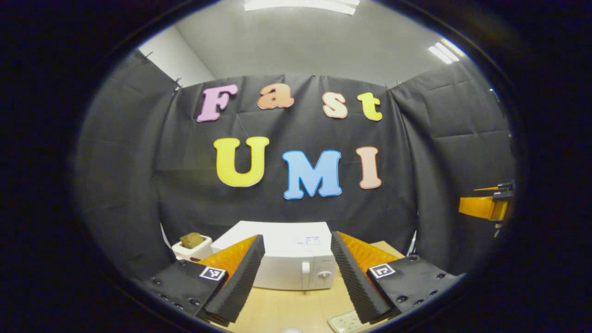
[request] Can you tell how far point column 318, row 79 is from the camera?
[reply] 106.6 cm
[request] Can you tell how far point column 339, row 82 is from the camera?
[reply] 108.7 cm
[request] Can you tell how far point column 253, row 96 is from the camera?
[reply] 96.8 cm
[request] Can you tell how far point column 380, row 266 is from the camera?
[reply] 6.4 cm
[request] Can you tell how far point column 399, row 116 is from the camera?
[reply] 102.6 cm
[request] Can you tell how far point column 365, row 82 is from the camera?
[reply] 111.4 cm
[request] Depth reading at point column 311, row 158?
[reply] 92.5 cm
